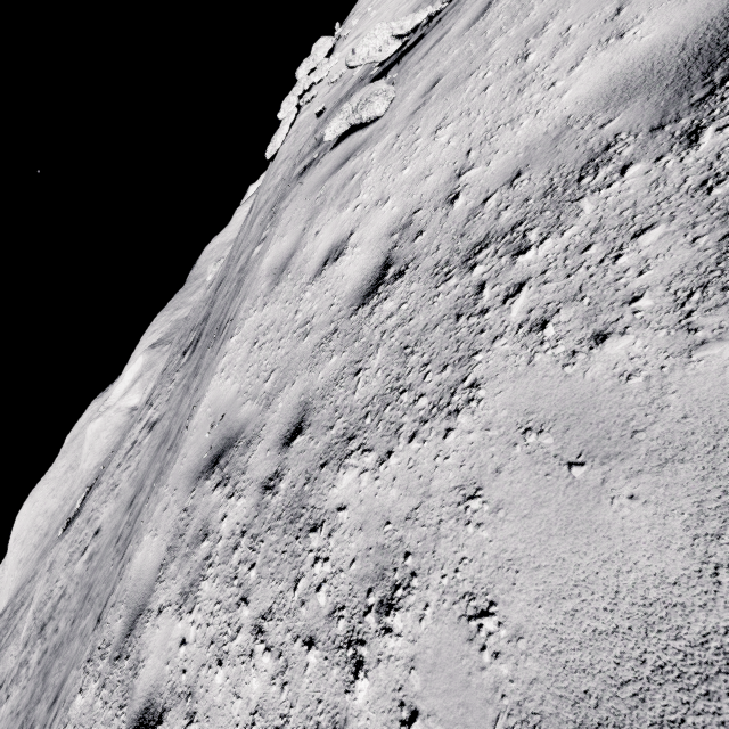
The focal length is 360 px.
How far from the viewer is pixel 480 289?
2029mm

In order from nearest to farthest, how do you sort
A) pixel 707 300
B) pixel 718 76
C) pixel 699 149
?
pixel 707 300 → pixel 699 149 → pixel 718 76

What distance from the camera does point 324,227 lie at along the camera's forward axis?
173 inches

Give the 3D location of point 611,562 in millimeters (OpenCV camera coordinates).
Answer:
(688, 551, 1017)

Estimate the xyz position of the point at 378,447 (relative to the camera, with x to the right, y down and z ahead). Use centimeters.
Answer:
(8, 44, 196)

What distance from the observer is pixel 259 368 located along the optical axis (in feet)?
13.1

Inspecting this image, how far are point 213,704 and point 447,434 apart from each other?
6.77ft

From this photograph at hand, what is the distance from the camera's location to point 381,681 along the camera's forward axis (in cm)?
138

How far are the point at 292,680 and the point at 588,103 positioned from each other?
3536 mm

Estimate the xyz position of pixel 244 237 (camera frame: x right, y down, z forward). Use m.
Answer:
(-5.81, -6.14, 17.61)

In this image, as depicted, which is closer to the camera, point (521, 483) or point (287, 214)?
point (521, 483)

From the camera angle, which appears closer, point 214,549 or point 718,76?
point 718,76

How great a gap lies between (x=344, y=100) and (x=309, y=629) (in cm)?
1191

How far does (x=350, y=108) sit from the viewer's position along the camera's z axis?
543 cm

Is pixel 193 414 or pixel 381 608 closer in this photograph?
pixel 381 608

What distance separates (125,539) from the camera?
7195 millimetres

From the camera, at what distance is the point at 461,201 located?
106 inches

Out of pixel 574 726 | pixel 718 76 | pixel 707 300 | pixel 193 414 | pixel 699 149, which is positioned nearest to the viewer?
pixel 574 726

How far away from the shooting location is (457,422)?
5.46 feet

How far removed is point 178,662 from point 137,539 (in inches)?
115

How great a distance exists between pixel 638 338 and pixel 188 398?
8761 mm

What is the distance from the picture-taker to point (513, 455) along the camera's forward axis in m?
1.39

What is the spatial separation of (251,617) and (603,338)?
235 cm
